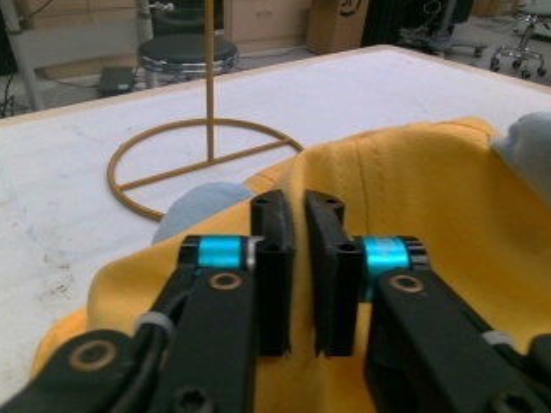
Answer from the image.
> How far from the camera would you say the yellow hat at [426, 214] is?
I'd say 15.6 cm.
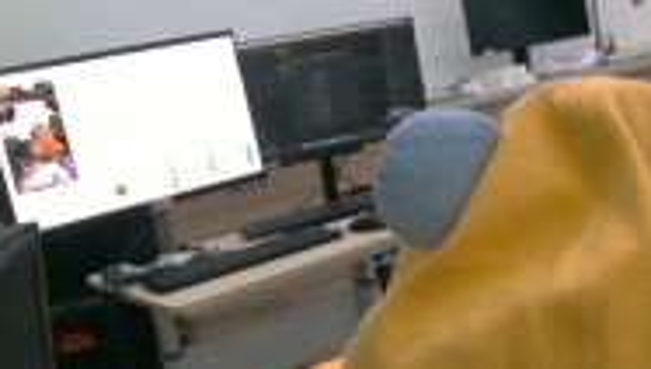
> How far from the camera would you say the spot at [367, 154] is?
I'd say 269.6 cm.
